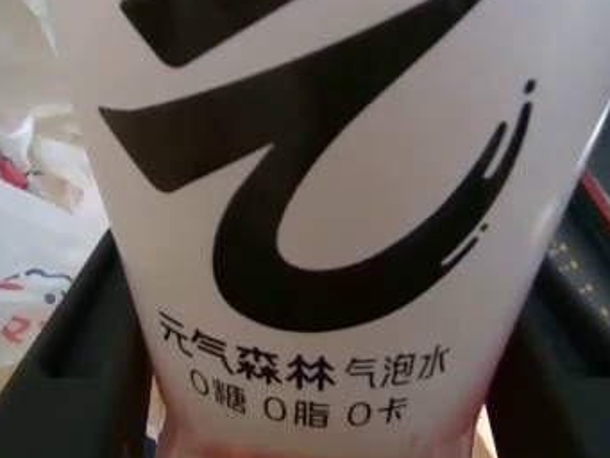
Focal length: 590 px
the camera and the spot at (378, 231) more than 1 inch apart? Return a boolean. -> true
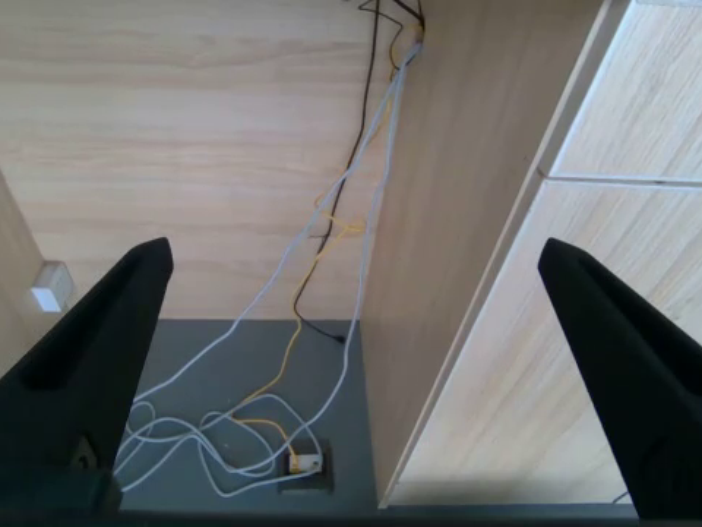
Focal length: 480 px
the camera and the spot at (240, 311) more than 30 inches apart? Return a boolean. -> true
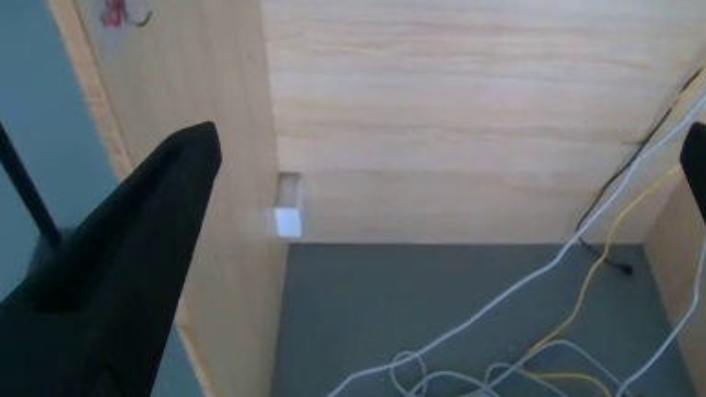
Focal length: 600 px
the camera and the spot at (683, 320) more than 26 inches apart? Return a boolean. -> true
